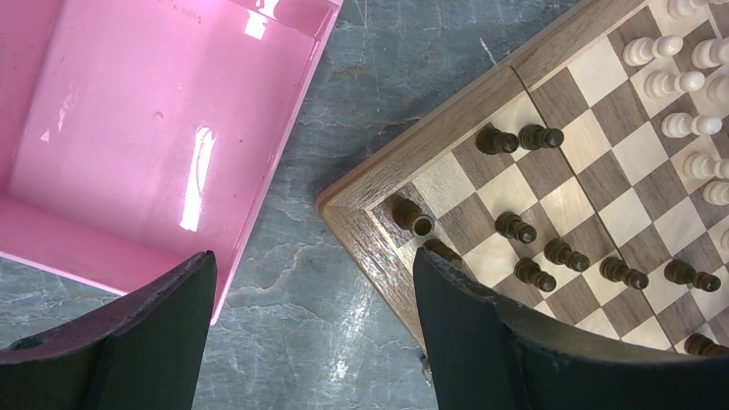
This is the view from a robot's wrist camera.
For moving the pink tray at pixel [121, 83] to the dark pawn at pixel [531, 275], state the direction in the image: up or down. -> down
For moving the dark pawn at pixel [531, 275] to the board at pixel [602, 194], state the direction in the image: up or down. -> up
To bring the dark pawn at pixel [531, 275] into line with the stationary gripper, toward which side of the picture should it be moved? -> left
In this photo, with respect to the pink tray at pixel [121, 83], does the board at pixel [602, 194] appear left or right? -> right
